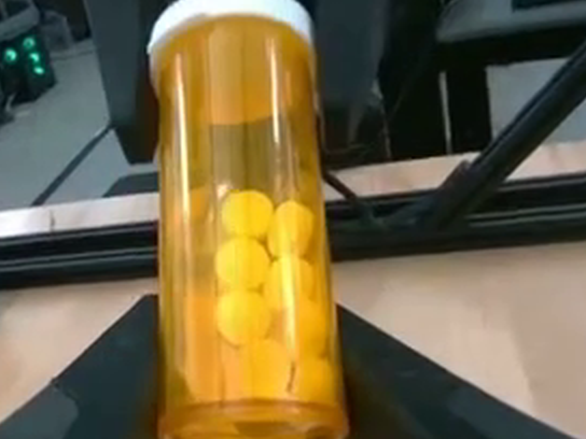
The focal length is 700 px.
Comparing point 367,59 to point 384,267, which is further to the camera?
point 384,267

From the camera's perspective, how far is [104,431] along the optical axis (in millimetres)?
63

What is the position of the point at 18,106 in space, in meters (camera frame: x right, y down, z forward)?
(-1.949, -0.804, 4.697)

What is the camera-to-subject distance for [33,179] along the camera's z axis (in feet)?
10.977

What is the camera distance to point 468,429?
6.8 cm

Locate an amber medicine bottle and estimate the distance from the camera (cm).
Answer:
[235, 224], 8.6 cm

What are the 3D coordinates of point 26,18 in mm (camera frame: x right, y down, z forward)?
(-1976, -1502, 4912)

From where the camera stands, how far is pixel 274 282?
83 millimetres

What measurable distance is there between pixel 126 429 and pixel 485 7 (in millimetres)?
918

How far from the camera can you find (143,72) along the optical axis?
103mm

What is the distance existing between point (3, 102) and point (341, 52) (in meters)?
4.943

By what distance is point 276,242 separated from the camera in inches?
3.36

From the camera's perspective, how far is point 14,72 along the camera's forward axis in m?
4.669

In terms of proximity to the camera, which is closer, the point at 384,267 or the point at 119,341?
the point at 119,341

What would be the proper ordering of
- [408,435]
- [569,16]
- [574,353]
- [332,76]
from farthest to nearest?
1. [569,16]
2. [574,353]
3. [332,76]
4. [408,435]

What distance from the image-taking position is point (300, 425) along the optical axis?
80 millimetres

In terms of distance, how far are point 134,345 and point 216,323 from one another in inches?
0.46
